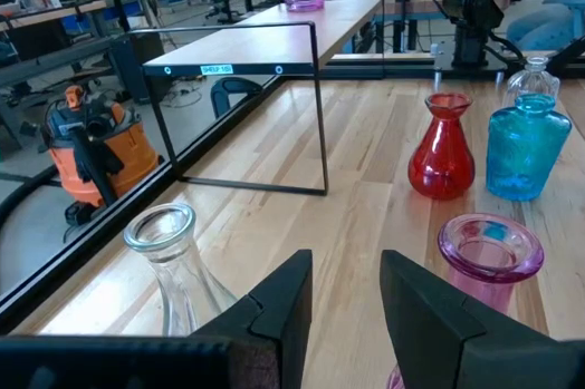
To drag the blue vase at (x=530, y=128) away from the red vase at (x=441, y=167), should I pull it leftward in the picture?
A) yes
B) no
B)
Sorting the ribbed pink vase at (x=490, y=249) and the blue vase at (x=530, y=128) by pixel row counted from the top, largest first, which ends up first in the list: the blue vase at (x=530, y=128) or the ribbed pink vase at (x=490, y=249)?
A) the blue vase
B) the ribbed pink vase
B)
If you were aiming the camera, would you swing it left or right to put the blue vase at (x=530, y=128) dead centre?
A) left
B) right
B)
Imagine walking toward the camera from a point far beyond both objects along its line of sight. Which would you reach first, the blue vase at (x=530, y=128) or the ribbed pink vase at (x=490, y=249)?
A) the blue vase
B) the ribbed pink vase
A)
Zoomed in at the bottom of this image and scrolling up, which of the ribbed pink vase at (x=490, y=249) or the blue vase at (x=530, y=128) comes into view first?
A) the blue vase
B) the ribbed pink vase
B)
